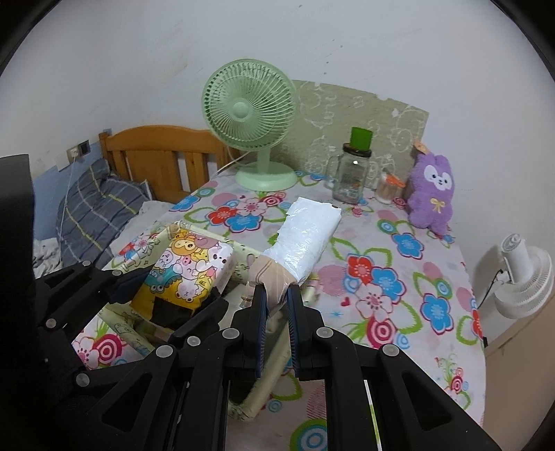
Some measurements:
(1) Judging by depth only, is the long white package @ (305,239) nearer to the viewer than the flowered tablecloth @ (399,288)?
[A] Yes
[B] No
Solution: A
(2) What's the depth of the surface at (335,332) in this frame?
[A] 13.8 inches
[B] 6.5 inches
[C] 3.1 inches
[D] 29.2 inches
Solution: C
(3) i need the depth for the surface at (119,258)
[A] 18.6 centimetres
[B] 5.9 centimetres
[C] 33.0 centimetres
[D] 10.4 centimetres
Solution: C
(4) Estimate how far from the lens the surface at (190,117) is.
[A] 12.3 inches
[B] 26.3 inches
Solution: B
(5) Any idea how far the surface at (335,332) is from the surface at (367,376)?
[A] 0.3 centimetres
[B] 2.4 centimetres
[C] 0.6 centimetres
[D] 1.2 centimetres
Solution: B
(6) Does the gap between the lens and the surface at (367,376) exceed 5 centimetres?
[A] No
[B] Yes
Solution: B
